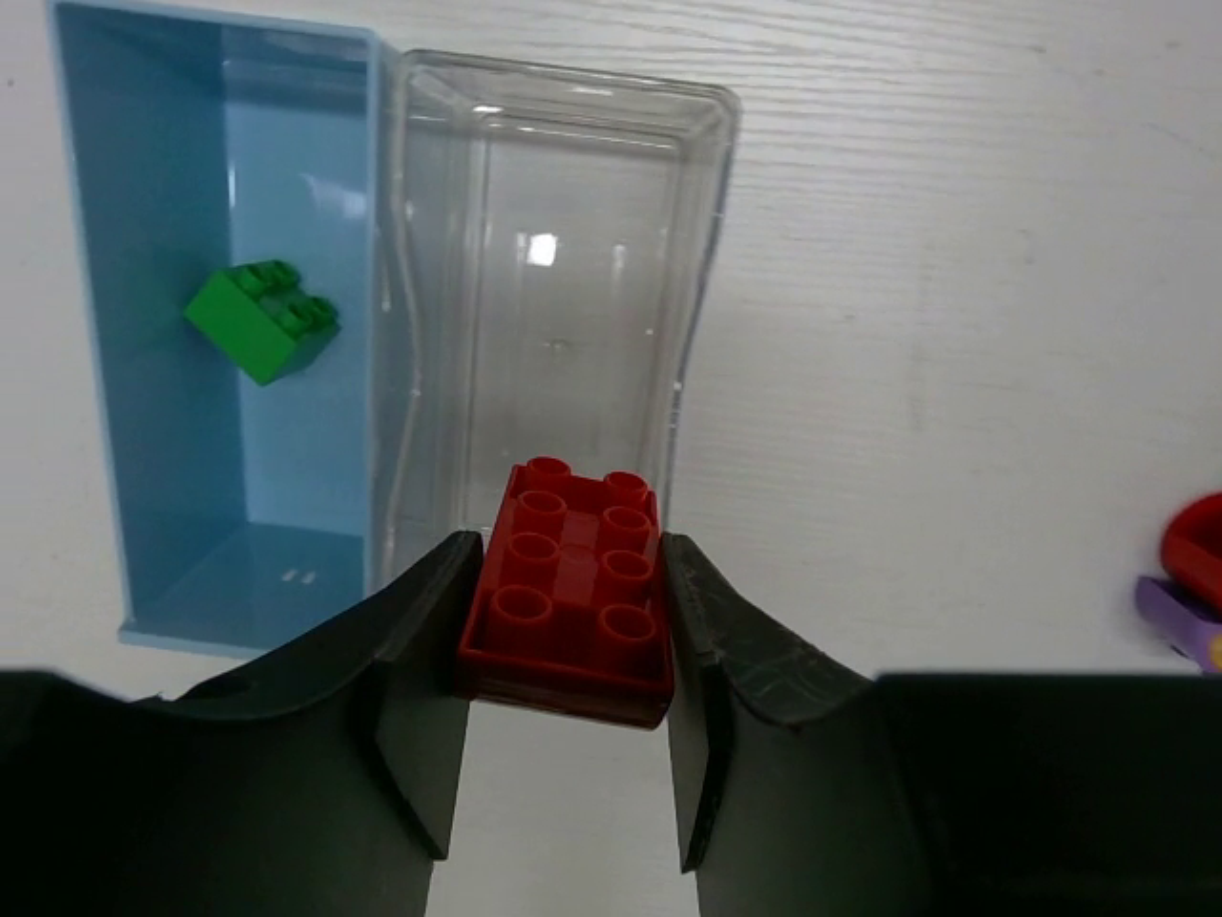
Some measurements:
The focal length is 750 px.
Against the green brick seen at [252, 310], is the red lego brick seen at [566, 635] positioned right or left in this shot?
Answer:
Right
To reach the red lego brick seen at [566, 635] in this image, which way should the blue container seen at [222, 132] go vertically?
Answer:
Down
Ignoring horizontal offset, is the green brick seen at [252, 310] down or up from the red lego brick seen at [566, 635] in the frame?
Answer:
Up
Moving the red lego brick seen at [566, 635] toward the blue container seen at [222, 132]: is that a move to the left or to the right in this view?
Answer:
Left
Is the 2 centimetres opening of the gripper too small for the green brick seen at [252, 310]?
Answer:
Yes
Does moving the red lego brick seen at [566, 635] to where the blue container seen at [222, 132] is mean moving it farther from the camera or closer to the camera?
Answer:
Farther
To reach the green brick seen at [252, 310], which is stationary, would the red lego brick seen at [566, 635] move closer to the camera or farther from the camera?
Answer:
Farther
